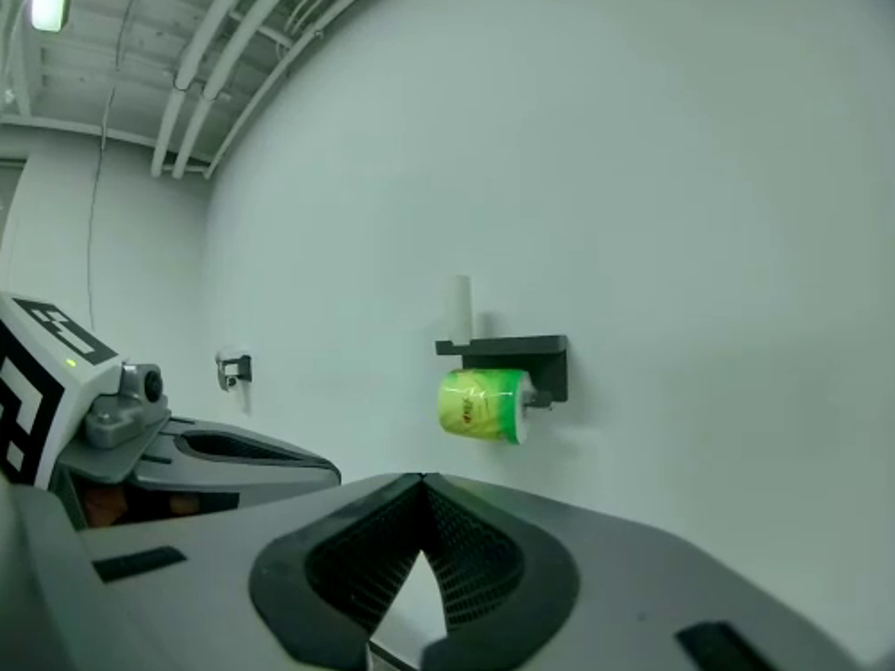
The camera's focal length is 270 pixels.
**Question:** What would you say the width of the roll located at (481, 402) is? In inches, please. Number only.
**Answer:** 4.0

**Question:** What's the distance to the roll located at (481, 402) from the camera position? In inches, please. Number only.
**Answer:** 12.0

